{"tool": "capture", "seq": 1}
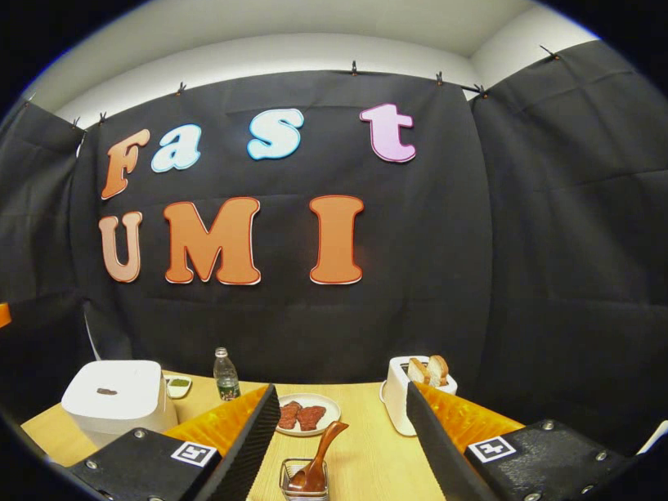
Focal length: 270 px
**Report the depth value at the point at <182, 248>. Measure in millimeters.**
786 millimeters

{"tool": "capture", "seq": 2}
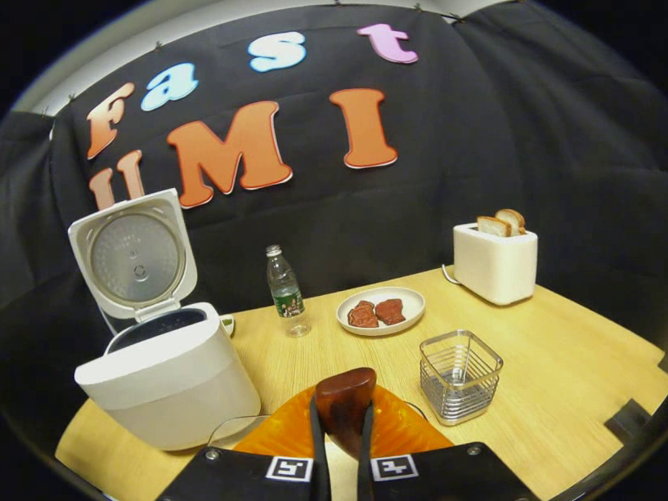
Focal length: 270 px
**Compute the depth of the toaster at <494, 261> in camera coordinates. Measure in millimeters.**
455 millimeters

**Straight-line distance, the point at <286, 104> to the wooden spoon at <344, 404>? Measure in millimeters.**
823 millimeters

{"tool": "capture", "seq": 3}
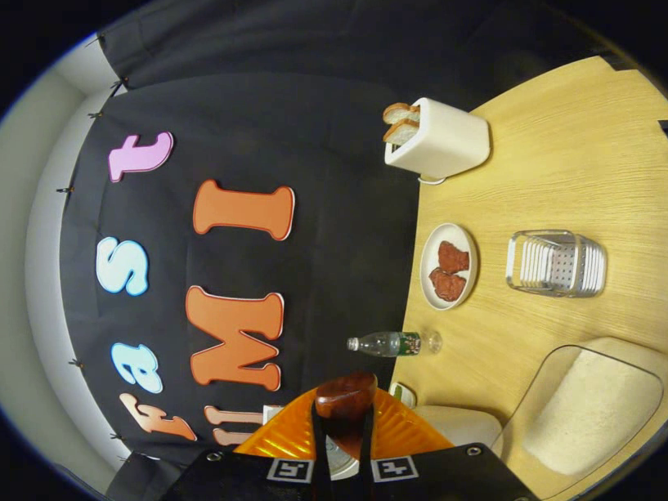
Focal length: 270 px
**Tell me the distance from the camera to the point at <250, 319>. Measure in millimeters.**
711 millimeters

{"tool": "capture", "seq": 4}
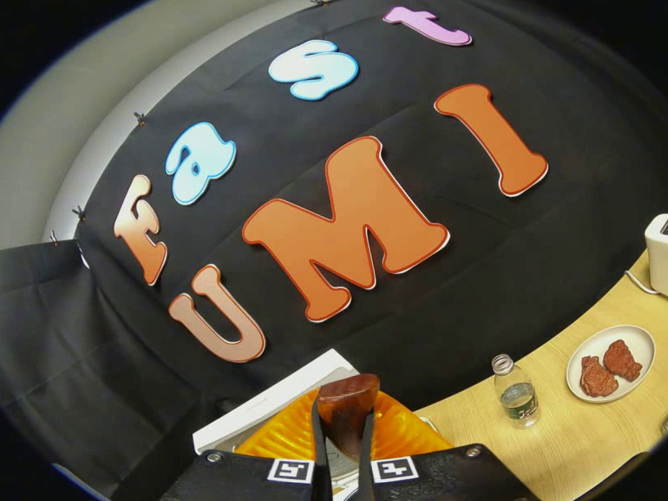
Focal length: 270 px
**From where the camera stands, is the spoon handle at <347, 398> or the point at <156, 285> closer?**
the spoon handle at <347, 398>

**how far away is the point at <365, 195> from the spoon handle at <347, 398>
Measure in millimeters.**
461 millimeters

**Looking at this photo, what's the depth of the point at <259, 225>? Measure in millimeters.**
562 millimeters

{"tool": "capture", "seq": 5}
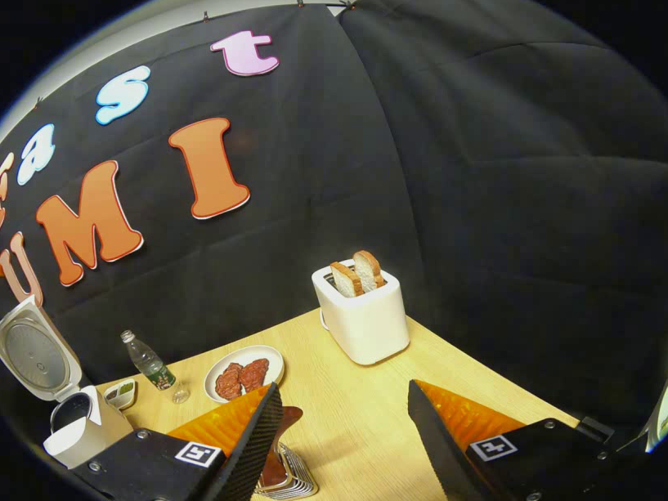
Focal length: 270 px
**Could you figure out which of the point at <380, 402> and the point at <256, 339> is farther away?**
the point at <256, 339>

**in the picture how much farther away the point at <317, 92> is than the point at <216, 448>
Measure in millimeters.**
593 millimeters

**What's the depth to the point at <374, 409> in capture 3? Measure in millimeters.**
93 millimeters

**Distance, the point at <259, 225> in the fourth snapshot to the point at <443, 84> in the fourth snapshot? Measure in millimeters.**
557 millimeters

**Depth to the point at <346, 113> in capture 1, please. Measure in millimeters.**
813 millimeters

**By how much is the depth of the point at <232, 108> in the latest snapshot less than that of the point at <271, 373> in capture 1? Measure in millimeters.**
214 millimeters

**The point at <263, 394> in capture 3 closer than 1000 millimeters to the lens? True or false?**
true

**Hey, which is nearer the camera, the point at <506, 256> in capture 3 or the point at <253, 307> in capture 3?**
the point at <506, 256> in capture 3

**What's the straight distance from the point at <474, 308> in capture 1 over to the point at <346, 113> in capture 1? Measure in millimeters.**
906 millimeters

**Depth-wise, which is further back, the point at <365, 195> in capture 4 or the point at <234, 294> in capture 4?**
the point at <234, 294> in capture 4

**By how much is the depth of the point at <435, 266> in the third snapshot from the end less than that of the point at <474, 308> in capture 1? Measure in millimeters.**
176 millimeters

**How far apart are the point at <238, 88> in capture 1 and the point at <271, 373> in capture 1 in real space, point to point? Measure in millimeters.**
1227 millimeters

